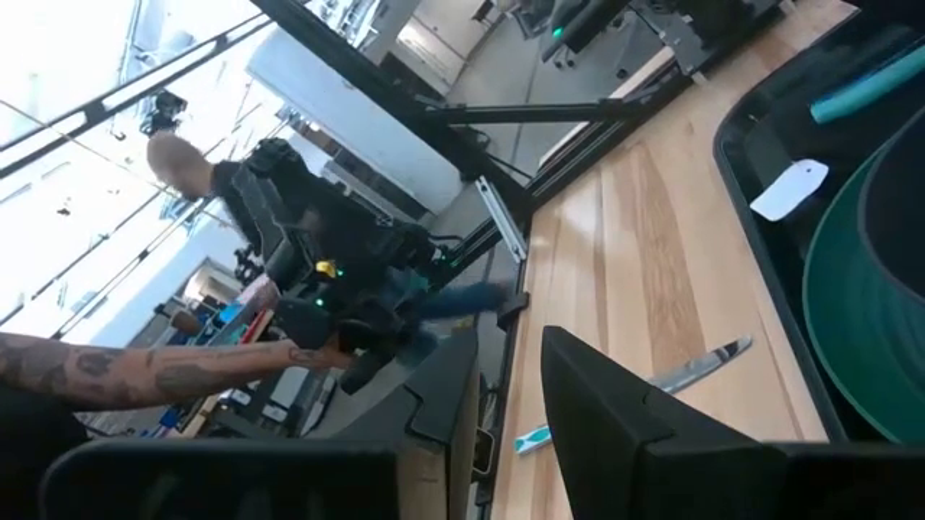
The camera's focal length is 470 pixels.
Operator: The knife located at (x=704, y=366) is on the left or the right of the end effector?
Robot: right
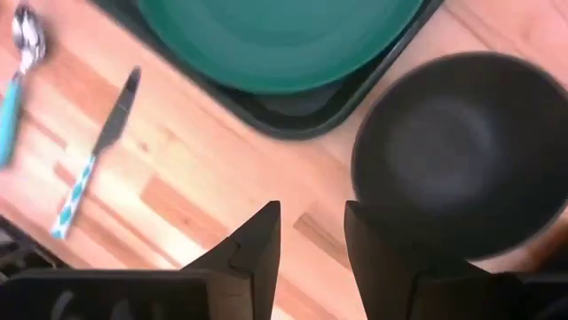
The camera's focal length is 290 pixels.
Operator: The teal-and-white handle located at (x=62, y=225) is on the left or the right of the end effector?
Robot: left
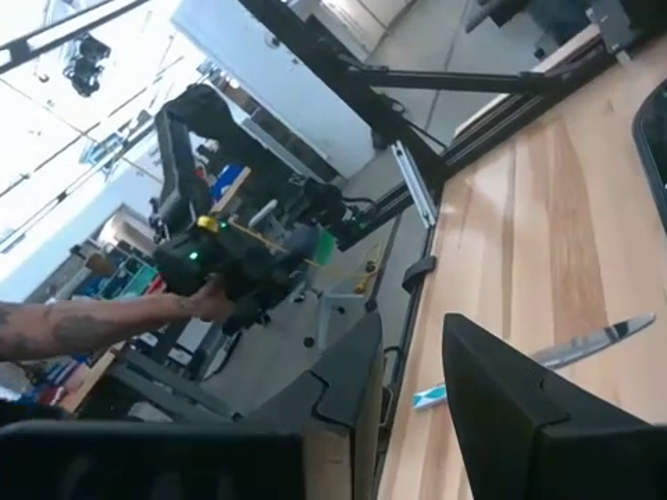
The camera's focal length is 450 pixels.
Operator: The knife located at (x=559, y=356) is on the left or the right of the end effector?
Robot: right
